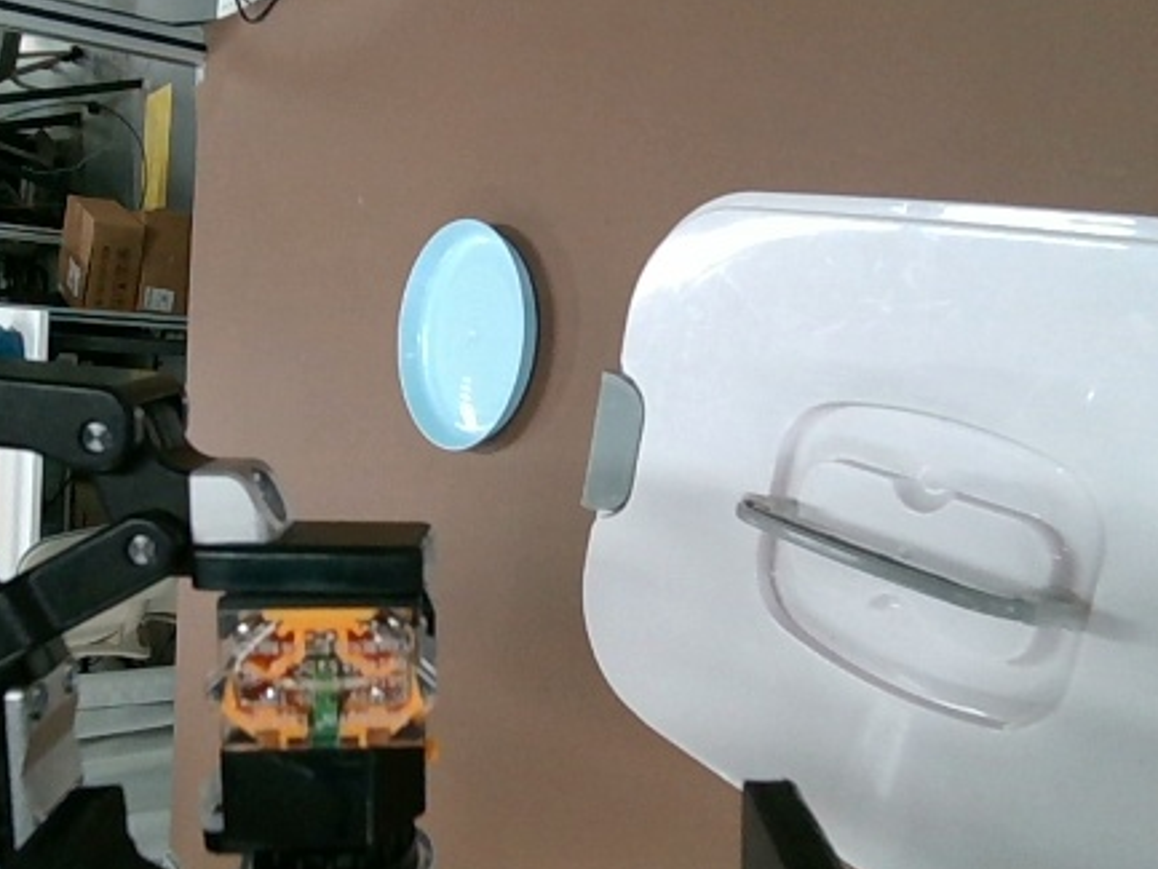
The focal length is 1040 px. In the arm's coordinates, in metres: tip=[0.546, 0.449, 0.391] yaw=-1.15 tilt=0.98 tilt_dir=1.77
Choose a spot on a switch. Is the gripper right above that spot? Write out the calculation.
Switch: pixel (324, 699)
Spot straight below the gripper: (1129, 648)
Offset right in the image ≈ -0.018 m
Offset up in the image ≈ 0.014 m (as if seen from straight overhead; perspective puts the point's pixel below the landing spot)
Image right, in the arm's axes = (cos(yaw), sin(yaw)) = (cos(-1.15), sin(-1.15)) = (0.408, -0.913)
Image up, in the arm's axes = (-sin(yaw), cos(yaw)) = (0.913, 0.408)
Move = offset right * image right + offset up * image up = -0.018 * (0.408, -0.913) + 0.014 * (0.913, 0.408) = (0.005, 0.022) m
Goal = tip + move = (0.546, 0.449) + (0.005, 0.022) = (0.551, 0.471) m
Distance to move = sqrt(0.005^2 + 0.022^2) = 0.023 m
Lined up (within 0.02 m)? 0.023 >= 0.02, so no
